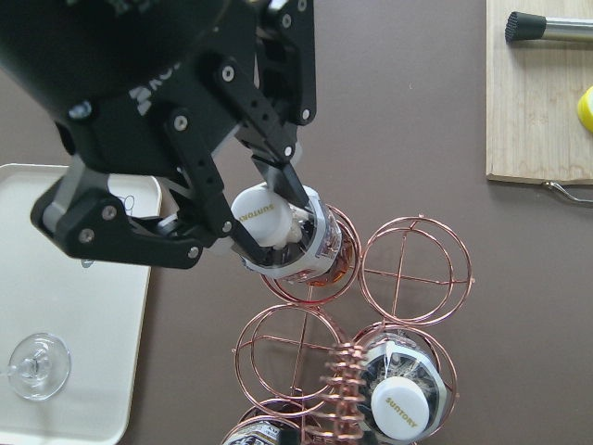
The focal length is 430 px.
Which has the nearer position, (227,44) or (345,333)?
(227,44)

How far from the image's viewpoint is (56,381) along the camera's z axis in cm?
46.1

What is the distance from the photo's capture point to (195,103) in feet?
0.539

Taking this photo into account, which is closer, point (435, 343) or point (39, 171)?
point (435, 343)

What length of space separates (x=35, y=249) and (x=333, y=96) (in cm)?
39.3

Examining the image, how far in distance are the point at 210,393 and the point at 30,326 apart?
0.714 feet

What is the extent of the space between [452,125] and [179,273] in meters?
0.357

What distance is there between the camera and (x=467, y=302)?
456mm

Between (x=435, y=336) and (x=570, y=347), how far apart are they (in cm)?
13.5

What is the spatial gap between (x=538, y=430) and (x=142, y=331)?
0.419m

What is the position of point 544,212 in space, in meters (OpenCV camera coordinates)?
(0.272, -0.013, 0.473)

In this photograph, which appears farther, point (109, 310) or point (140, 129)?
point (109, 310)

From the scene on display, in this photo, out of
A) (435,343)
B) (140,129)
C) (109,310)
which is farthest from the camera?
(109,310)

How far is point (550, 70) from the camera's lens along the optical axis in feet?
1.658

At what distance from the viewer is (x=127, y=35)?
11.5 centimetres

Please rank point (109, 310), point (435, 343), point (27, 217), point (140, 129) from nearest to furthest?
point (140, 129) → point (435, 343) → point (109, 310) → point (27, 217)

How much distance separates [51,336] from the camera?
47.3 cm

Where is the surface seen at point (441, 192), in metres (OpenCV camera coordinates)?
(0.163, -0.037, 0.486)

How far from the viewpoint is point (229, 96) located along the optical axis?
17.1cm

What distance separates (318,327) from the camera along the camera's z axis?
0.459 metres

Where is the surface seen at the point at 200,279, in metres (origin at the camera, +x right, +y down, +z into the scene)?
(-0.107, 0.061, 0.480)

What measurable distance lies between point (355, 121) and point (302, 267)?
0.283 m

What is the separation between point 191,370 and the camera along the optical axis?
458mm
